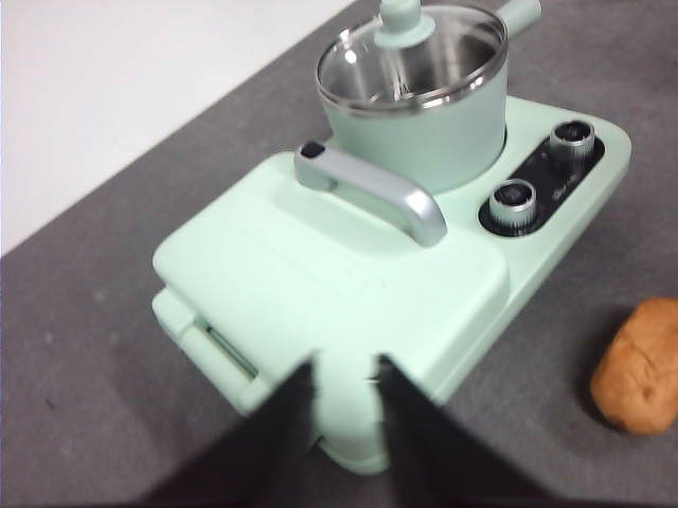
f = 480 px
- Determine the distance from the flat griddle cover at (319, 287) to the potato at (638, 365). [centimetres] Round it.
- Approx. 20 cm.
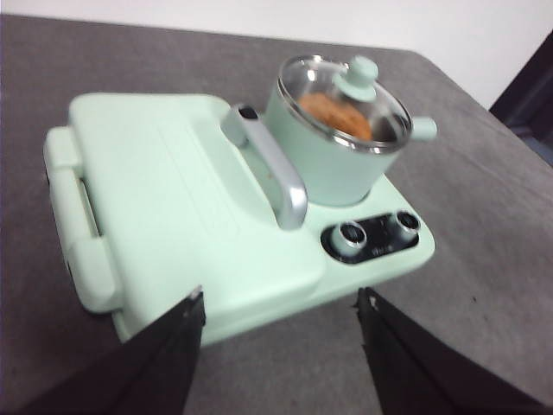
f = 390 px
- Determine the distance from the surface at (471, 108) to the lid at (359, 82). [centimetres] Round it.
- Approx. 66 cm.
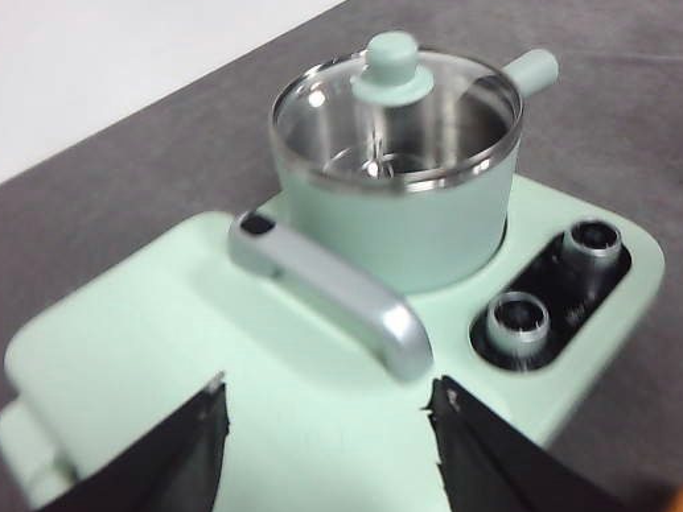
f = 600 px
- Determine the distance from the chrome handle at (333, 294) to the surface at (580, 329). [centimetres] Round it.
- Approx. 15 cm.
